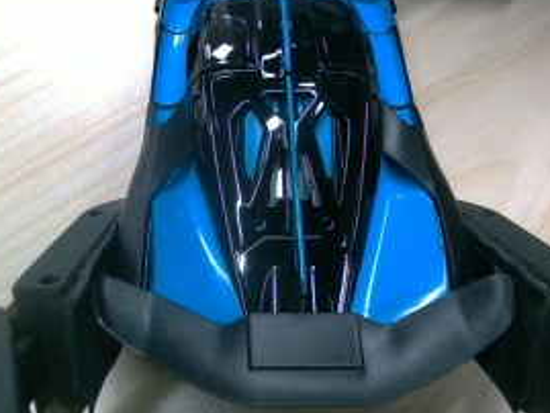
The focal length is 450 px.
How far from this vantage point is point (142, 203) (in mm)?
76

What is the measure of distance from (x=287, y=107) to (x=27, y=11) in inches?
4.85

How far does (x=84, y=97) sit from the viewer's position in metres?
0.131

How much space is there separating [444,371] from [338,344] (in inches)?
0.58

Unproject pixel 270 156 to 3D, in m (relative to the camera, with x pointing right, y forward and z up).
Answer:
(-0.001, 0.078, 0.009)

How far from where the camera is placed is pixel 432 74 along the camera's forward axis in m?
0.145

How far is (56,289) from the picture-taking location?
0.059 meters

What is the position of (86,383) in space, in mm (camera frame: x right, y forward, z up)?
(-28, 65, -27)

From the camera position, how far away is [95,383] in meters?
0.069

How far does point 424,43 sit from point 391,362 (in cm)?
12.3

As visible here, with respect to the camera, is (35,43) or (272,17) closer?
(272,17)

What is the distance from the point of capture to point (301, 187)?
0.077m

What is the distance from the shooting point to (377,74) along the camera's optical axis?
98mm

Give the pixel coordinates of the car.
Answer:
(283, 160)

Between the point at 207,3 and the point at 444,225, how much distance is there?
0.072 m

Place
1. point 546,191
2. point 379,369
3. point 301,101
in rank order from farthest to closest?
point 546,191
point 301,101
point 379,369

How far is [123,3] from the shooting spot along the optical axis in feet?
0.504

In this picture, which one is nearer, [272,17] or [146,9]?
[272,17]
